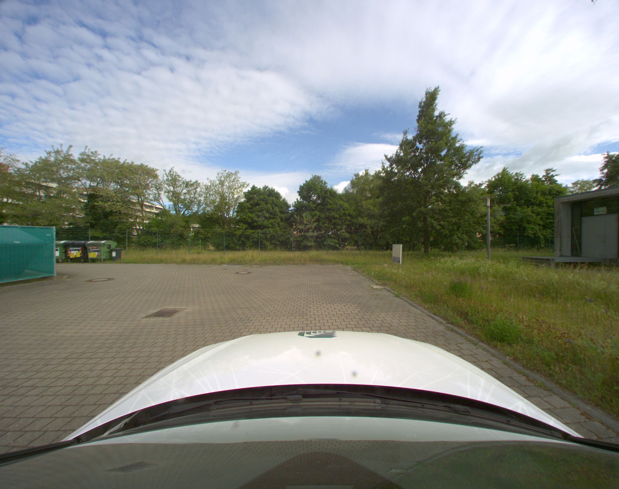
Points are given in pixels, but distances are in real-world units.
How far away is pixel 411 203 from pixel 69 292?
1792cm

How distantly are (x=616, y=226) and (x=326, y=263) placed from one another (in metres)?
17.2

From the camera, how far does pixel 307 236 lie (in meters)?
32.2

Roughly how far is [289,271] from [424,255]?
35.4 feet

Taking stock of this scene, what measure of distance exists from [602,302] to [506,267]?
3.93 metres

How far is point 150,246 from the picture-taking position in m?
32.1

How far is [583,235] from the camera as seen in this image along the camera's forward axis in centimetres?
1523

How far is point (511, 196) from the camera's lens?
3353cm

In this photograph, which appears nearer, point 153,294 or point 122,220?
point 153,294

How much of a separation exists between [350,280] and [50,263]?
446 inches

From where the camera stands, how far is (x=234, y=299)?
667 cm

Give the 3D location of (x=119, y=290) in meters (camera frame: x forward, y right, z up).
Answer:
(7.65, -6.42, -1.54)

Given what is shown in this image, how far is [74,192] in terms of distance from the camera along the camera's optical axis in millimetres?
30641

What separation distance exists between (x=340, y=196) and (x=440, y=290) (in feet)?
96.2

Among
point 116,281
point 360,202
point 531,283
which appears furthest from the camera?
point 360,202

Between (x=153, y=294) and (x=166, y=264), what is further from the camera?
(x=166, y=264)

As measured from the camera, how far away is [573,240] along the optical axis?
620 inches

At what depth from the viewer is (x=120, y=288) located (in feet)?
25.9

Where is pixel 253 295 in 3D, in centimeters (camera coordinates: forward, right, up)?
(703, -184, -157)

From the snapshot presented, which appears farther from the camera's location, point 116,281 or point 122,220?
point 122,220

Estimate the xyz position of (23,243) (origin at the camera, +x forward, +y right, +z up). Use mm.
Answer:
(7861, -9845, 0)

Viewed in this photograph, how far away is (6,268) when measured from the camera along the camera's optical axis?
7473mm

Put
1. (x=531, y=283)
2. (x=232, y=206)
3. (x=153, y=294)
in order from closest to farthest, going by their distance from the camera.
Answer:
(x=531, y=283) < (x=153, y=294) < (x=232, y=206)
